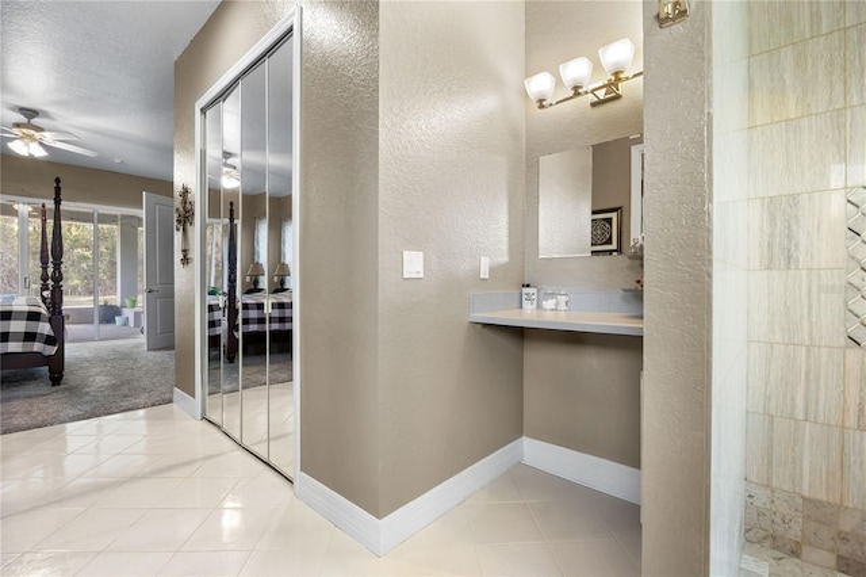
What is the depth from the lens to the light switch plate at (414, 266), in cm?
160.1
